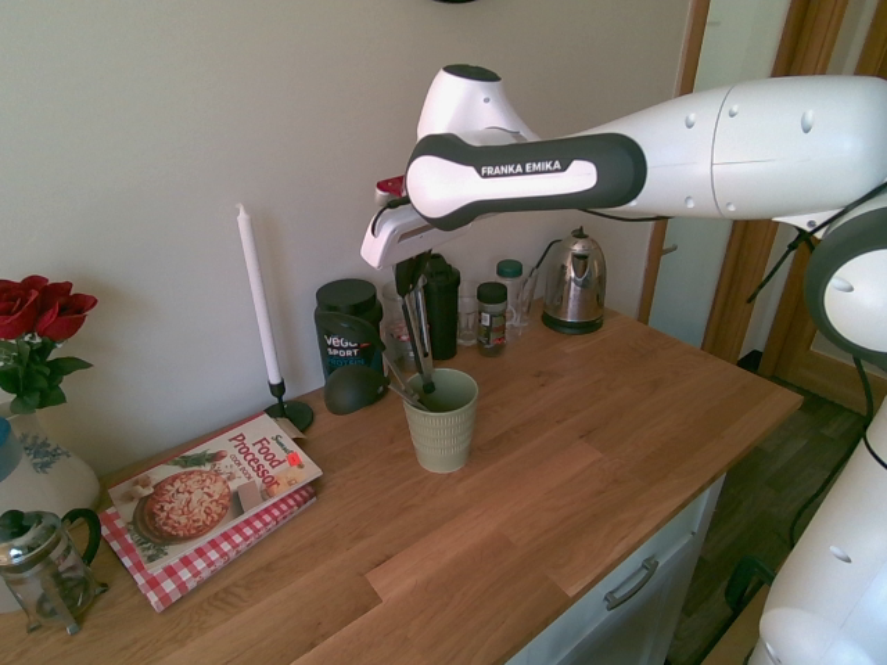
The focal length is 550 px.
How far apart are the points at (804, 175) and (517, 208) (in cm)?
22.9
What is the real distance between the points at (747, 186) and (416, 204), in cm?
31.1
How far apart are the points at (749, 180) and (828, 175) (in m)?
0.050
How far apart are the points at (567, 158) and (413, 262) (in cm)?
36.6
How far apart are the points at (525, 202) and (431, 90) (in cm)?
22.2
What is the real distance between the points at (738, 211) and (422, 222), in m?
0.397
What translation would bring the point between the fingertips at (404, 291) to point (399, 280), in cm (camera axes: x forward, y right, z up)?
-2.5, -0.5, 1.5
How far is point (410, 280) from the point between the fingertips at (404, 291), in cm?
3.6
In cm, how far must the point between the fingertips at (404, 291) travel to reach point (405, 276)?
4.7
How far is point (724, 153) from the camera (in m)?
0.422
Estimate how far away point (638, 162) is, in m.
0.454
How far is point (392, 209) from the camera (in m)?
0.688
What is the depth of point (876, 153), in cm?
37.2
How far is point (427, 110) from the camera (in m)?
0.645
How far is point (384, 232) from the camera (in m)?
0.696
